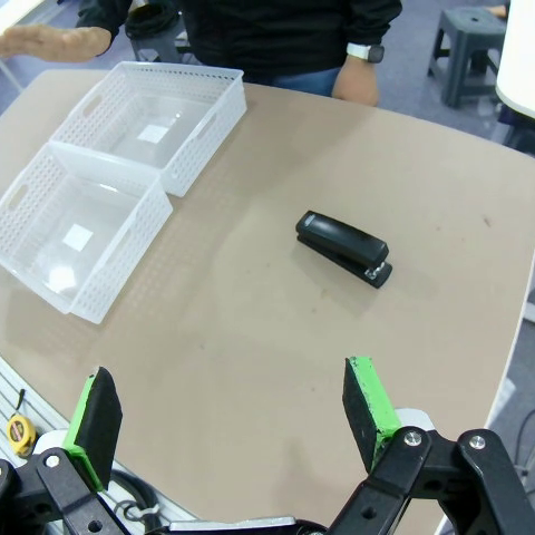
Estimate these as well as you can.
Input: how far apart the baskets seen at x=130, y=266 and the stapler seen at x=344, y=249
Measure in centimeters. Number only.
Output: 28.2
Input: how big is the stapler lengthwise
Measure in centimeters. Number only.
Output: 11.8
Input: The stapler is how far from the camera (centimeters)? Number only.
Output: 42.8
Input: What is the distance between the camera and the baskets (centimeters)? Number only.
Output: 52.1
